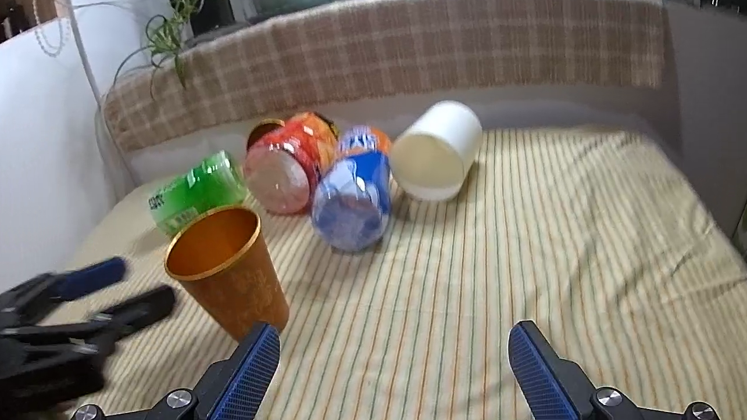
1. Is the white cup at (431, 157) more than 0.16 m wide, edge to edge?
no
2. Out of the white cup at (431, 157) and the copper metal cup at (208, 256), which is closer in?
copper metal cup
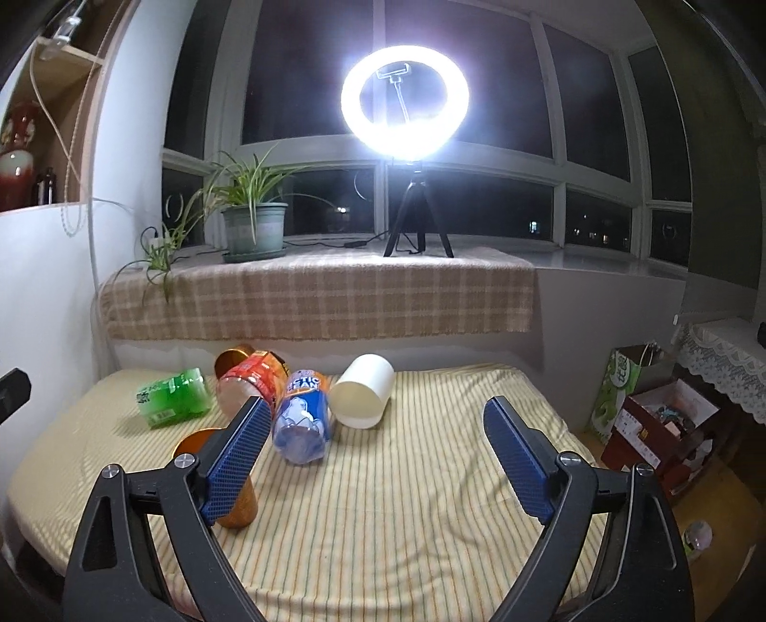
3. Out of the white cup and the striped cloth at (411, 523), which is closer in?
striped cloth
